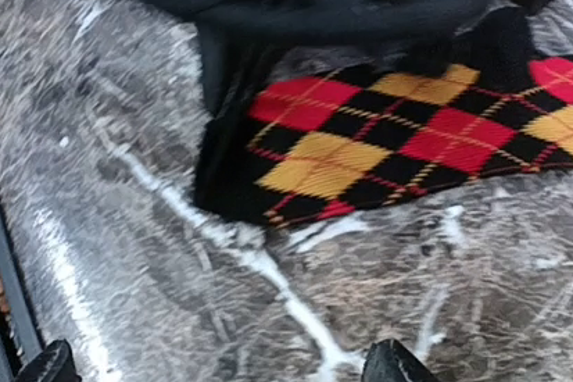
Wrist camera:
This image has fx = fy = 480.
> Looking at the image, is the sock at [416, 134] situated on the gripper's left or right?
Right.
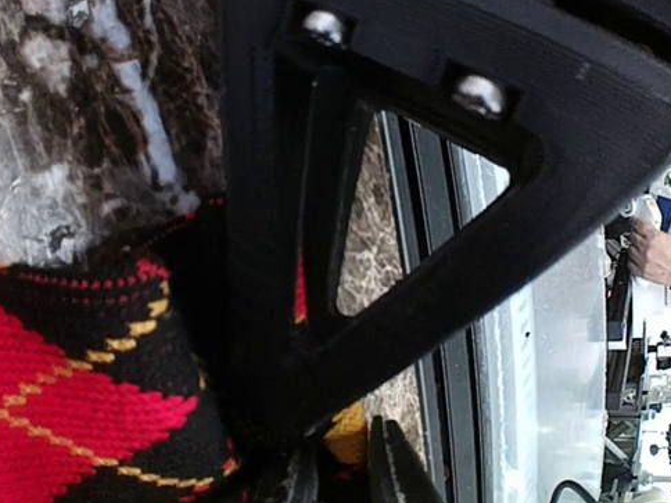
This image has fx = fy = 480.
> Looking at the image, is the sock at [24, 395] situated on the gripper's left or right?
Left.
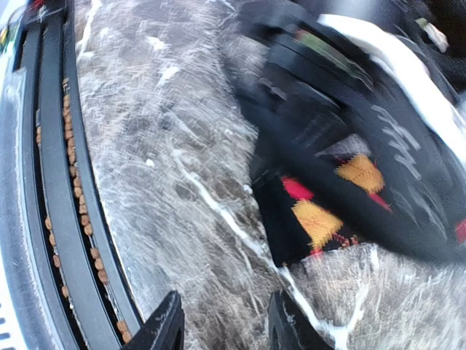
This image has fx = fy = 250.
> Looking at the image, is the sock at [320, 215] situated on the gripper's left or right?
Right.
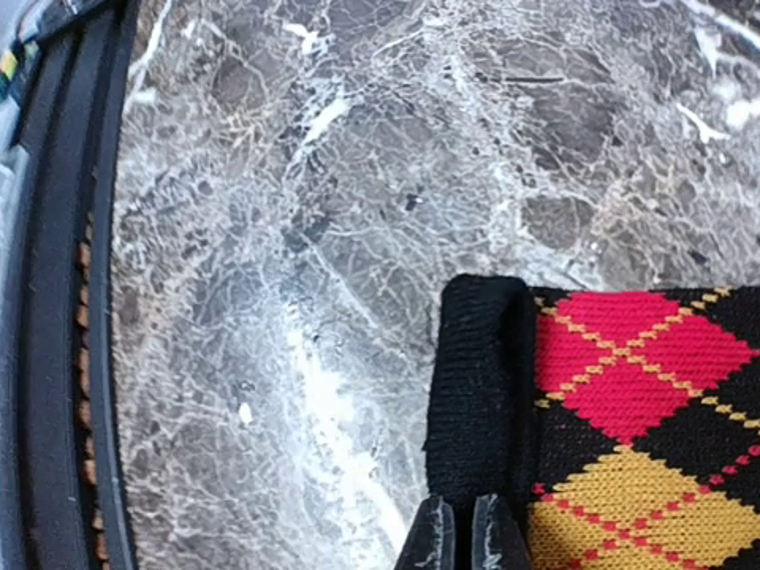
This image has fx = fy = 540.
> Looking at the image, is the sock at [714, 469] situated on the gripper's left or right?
Right.
